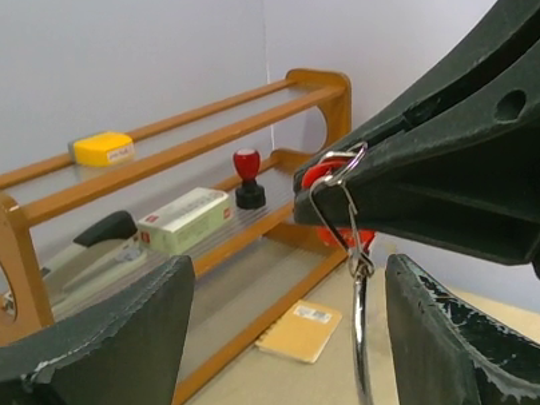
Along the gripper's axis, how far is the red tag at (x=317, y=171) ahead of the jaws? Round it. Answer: 3 cm.
